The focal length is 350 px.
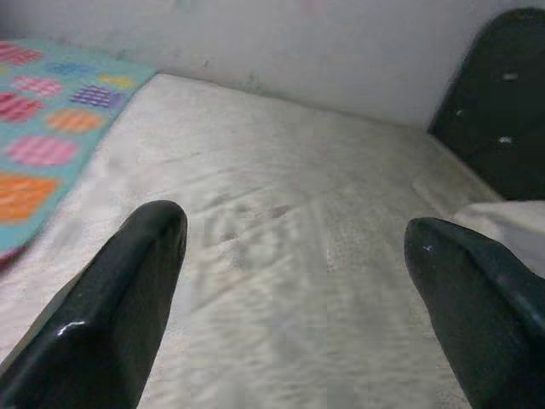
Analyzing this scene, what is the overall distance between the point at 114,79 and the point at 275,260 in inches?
35.52

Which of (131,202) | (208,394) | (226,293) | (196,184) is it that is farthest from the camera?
(196,184)

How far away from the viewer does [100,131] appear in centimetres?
86.6

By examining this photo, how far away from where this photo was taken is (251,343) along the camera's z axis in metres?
0.489

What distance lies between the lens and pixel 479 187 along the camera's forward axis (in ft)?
3.996

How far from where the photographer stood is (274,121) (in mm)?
1225

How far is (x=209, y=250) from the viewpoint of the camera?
2.040ft

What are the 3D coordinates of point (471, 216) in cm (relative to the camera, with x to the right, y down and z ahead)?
(51.5, 3.2, 91.0)

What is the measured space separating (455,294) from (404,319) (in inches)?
23.04

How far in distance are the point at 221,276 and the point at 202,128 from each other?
22.87 inches

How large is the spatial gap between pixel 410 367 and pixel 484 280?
1.760 feet

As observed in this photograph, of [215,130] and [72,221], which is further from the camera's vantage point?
[215,130]

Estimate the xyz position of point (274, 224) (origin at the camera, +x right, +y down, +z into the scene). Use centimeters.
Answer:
(-0.3, 4.3, 73.3)

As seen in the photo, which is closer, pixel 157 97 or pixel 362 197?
pixel 362 197

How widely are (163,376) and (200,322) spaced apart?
8.9 cm

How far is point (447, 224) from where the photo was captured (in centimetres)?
8.9

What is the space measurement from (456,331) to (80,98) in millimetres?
1129

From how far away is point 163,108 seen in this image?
107.1 centimetres

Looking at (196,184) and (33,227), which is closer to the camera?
(33,227)

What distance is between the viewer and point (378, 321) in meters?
0.583

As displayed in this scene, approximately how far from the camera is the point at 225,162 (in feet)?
2.945

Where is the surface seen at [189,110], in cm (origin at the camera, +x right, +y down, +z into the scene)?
(-27.9, -30.3, 111.8)

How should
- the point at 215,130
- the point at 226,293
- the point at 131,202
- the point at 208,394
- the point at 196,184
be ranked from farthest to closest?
the point at 215,130
the point at 196,184
the point at 131,202
the point at 226,293
the point at 208,394
